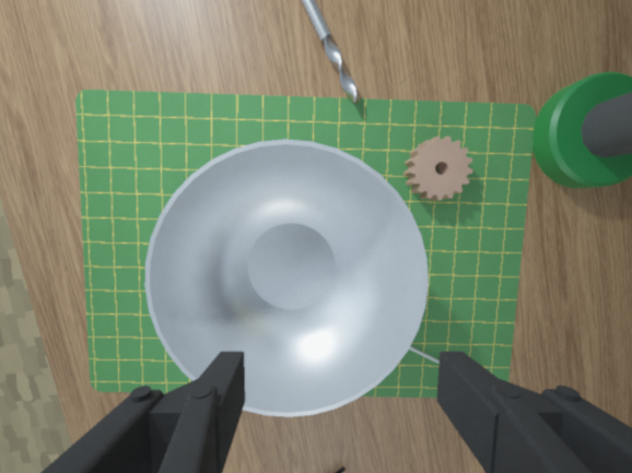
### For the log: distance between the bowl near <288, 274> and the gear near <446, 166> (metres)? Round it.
0.16 metres.

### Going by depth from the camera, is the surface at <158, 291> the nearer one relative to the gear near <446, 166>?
Yes.

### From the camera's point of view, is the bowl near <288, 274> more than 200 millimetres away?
Yes.

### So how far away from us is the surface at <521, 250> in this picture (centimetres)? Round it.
26 centimetres.

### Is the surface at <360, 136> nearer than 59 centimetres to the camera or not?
Yes.

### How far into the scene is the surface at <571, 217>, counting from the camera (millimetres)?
263 millimetres.

